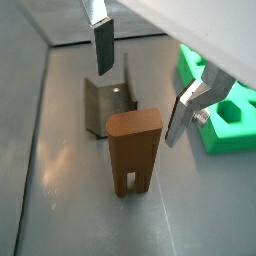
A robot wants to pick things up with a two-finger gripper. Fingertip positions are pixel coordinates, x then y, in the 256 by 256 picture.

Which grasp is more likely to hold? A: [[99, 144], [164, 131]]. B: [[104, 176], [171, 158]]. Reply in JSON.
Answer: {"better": "A", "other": "slips"}

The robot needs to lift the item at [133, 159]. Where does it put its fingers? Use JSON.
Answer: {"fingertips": [[100, 146], [163, 131]]}

